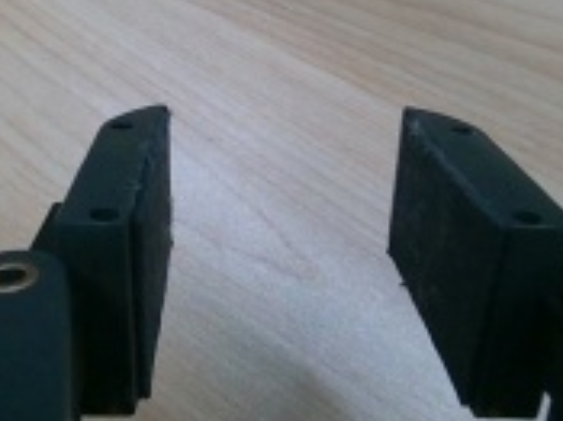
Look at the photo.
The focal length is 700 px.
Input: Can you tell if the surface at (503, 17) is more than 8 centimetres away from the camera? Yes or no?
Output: yes
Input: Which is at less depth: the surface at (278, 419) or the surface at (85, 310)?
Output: surface at (85, 310)
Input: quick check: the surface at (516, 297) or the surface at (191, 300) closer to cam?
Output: surface at (516, 297)
